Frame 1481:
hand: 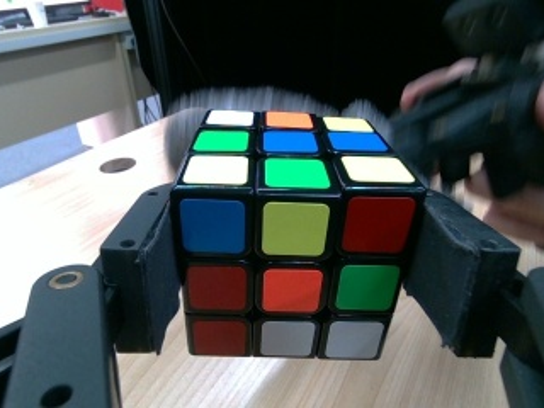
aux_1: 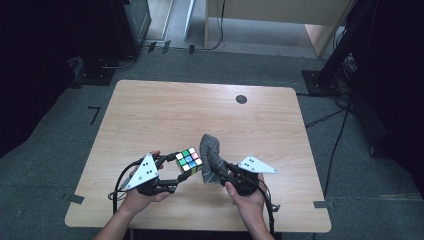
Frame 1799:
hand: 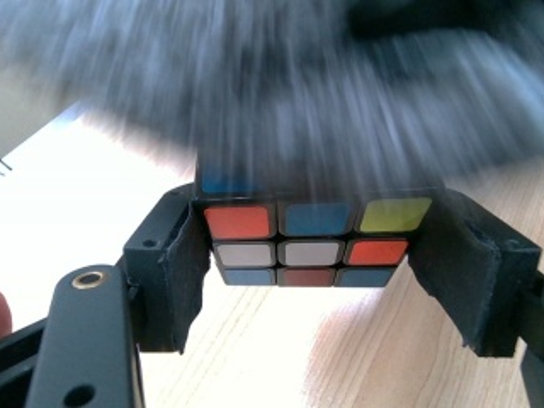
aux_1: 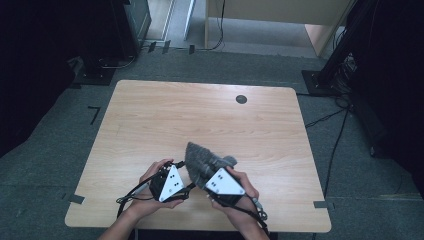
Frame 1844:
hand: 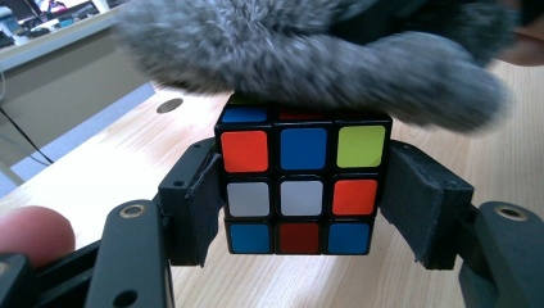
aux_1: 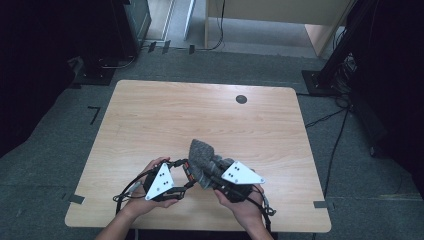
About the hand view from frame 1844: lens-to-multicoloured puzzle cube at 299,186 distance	97 mm
